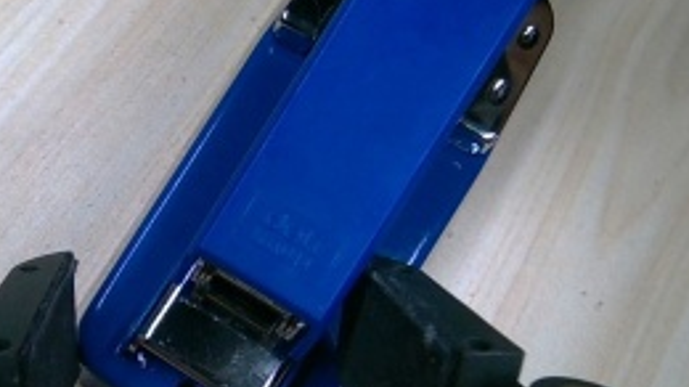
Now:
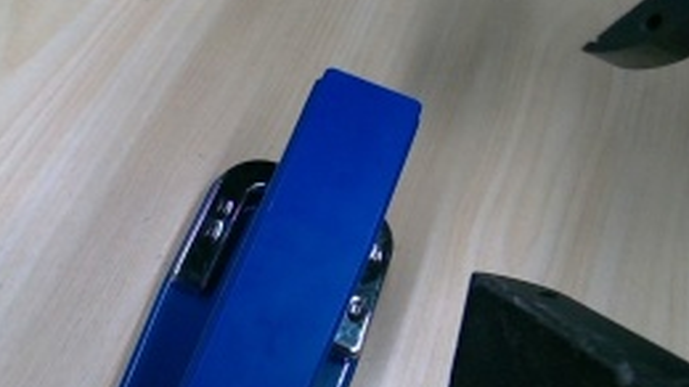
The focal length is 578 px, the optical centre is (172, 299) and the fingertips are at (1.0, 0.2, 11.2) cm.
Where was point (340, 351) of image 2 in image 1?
[467, 133]
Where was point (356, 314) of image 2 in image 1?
[497, 97]
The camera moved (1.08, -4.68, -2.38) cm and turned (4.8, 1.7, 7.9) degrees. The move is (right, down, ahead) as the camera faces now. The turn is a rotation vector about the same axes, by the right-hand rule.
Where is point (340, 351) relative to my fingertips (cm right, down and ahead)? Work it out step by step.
Same point in image 1: (467, 133)
Lens distortion: small
Without the rotation = (467, 133) rotated by (-4.8, -1.7, -7.9) degrees = (418, 150)
Disparity in y = 150 - 351 = -201 px
Pixels from centre = 150 - 299 = -149 px
Depth = (focal length * move down - pixels from centre * move ahead) / disparity = (578 * (-4.68) - (-149) * (-2.38)) / (-201) = (-2705.04 - 354.62) / (-201) = -3059.66 / (-201) = 15.2 cm
Right of the camera = (x - centre x) * depth / focal length = (340 - 172) * 15.2 / 578 = 4.4 cm
Down from the camera = (y - centre y) * depth / focal length = (351 - 299) * 15.2 / 578 = 1.4 cm
Offset = (right, down, depth) - fingertips = (4.4, 1.4, 15.2) - (1.0, 0.2, 11.2) = (3.4, 1.2, 4.0) cm
Between the fingers? no
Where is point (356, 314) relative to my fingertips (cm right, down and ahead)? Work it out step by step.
Same point in image 1: (497, 97)
Lens distortion: small
Without the rotation = (497, 97) rotated by (-4.8, -1.7, -7.9) degrees = (440, 113)
Disparity in y = 113 - 314 = -201 px
Pixels from centre = 113 - 299 = -186 px
Depth = (focal length * move down - pixels from centre * move ahead) / disparity = (578 * (-4.68) - (-186) * (-2.38)) / (-201) = (-2705.04 - 442.68) / (-201) = -3147.72 / (-201) = 15.7 cm
Right of the camera = (x - centre x) * depth / focal length = (356 - 172) * 15.7 / 578 = 5.0 cm
Down from the camera = (y - centre y) * depth / focal length = (314 - 299) * 15.7 / 578 = 0.4 cm
Offset = (right, down, depth) - fingertips = (5.0, 0.4, 15.7) - (1.0, 0.2, 11.2) = (4.0, 0.2, 4.5) cm
Between the fingers? no
